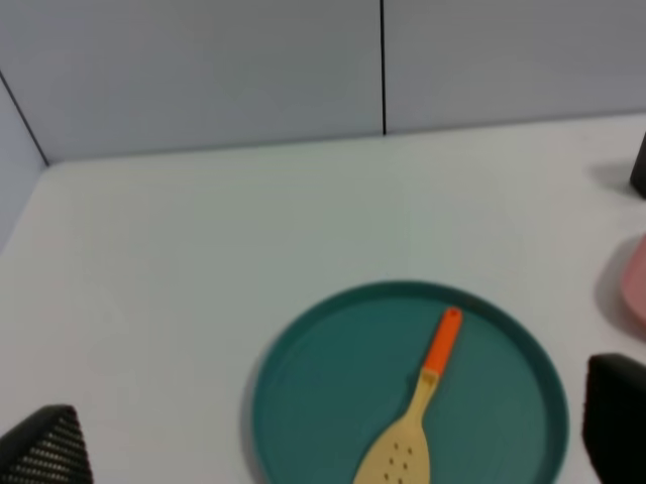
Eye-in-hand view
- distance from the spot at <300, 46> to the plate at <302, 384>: 14.4 inches
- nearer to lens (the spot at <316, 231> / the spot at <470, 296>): the spot at <470, 296>
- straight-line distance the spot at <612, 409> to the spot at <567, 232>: 21.8 inches
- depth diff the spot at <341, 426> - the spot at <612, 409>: 14.1 inches
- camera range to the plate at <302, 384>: 19.4 inches
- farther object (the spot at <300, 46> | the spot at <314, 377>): the spot at <300, 46>
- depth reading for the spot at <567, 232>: 24.5 inches
